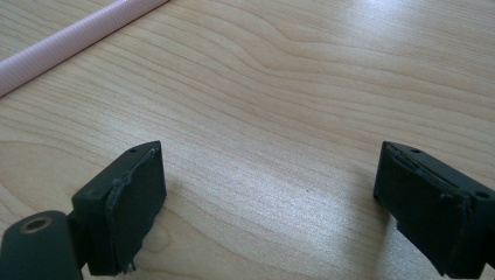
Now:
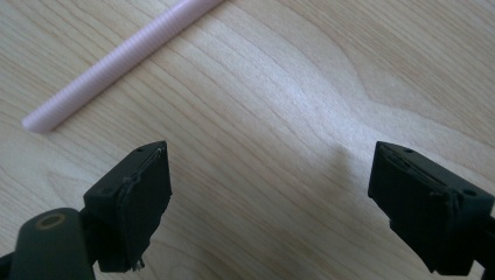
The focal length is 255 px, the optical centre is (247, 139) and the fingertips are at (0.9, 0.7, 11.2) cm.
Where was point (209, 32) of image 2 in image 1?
[157, 21]
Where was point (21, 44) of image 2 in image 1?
out of view
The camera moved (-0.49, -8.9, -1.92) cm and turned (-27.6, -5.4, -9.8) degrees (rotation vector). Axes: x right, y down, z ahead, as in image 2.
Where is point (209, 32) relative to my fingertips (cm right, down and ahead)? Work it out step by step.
In image 1: (157, 21)
Lens distortion: small
Without the rotation = (157, 21) rotated by (27.6, 5.4, 9.8) degrees = (191, -205)
Parallax in y = -205 - 32 = -237 px
Pixels from centre = -205 - 139 = -344 px
Depth = (focal length * move down - pixels from centre * move ahead) / parallax = (255 * (-8.9) - (-344) * (-1.92)) / (-237) = (-2269.5 - 660.48) / (-237) = -2929.98 / (-237) = 12.4 cm
Right of the camera = (x - centre x) * depth / focal length = (209 - 247) * 12.4 / 255 = -1.8 cm
Down from the camera = (y - centre y) * depth / focal length = (32 - 139) * 12.4 / 255 = -5.2 cm
Offset = (right, down, depth) - fingertips = (-1.8, -5.2, 12.4) - (0.9, 0.7, 11.2) = (-2.7, -5.9, 1.2) cm
Between the fingers? no
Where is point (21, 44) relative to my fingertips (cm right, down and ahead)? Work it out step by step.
In image 1: out of view, so can't triangulate
Estimated depth: about 12.7 cm
Right of the camera = (x - centre x) * depth / focal length = (21 - 247) * 12.7 / 255 = -11.3 cm
Down from the camera = (y - centre y) * depth / focal length = (44 - 139) * 12.7 / 255 = -4.7 cm
Offset = (right, down, depth) - fingertips = (-11.3, -4.7, 12.7) - (0.9, 0.7, 11.2) = (-12.2, -5.4, 1.5) cm
Between the fingers? no
